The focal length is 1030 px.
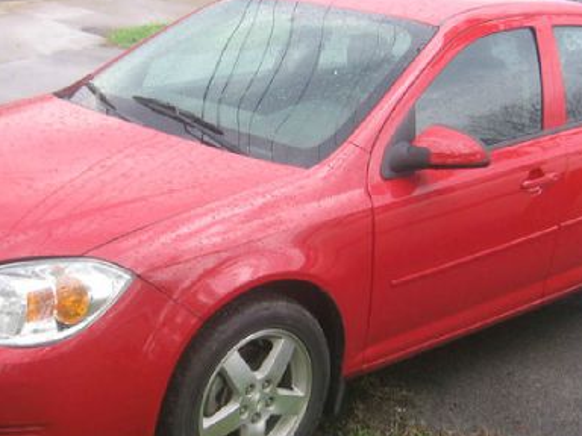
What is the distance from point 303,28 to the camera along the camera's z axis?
4260 millimetres

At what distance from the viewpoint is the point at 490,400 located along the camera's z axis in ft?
14.3

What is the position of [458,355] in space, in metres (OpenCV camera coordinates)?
(0.77, 0.63, 4.78)

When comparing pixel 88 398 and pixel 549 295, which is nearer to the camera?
pixel 88 398

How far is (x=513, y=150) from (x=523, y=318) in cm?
145

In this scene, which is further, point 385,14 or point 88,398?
point 385,14

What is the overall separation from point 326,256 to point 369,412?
973mm

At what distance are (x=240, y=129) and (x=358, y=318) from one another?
0.82 m

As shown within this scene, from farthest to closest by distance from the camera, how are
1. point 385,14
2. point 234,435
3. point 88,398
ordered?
1. point 385,14
2. point 234,435
3. point 88,398

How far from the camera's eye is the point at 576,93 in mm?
4601

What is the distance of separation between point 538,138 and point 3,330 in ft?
7.95

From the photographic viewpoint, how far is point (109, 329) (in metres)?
2.90

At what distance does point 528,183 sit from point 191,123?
1385 mm

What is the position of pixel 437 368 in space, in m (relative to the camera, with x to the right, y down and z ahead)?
(0.65, 0.67, 4.60)

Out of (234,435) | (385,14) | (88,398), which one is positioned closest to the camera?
(88,398)

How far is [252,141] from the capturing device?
3.70m

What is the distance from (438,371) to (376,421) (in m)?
0.63

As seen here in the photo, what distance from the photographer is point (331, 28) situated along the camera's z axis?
13.8 ft

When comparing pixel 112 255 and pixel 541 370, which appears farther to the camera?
pixel 541 370

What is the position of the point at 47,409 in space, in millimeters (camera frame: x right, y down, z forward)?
(-679, 535, 2859)

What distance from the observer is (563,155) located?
4.37m

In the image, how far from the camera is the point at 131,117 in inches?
156

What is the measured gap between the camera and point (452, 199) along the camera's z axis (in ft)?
12.7
